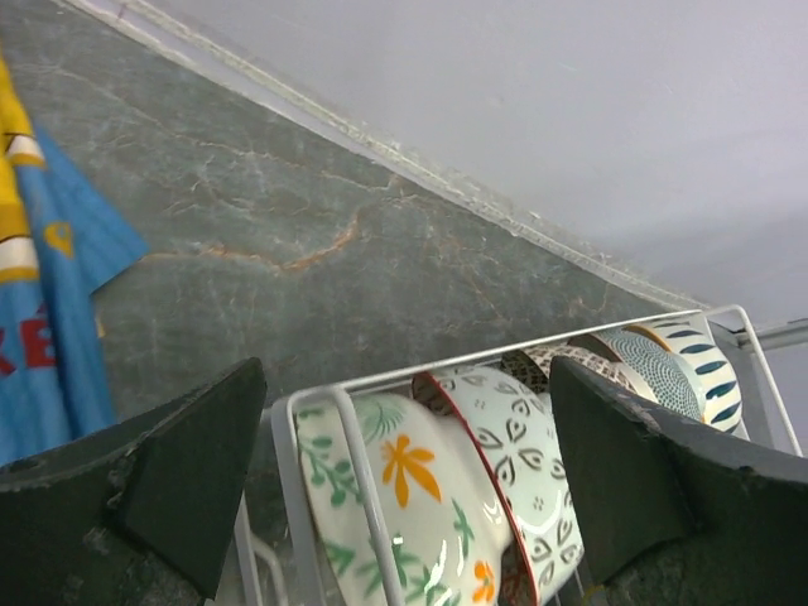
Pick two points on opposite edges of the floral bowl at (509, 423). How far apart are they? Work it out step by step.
Actual size ≈ 9.1 cm
Opposite edges: (464, 366), (577, 563)
Apparent size = √((577 − 464)² + (563 − 366)²) = 227 px
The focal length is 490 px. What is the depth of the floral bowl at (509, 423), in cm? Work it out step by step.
Depth = focal length × actual size ÷ apparent size = 490 × 9.1 ÷ 227 = 19.6 cm
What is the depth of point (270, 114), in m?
0.335
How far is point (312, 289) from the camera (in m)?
0.315
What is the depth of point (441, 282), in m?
0.391
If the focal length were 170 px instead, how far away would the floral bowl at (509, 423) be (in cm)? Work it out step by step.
Depth = focal length × actual size ÷ apparent size = 170 × 9.1 ÷ 227 = 6.8 cm
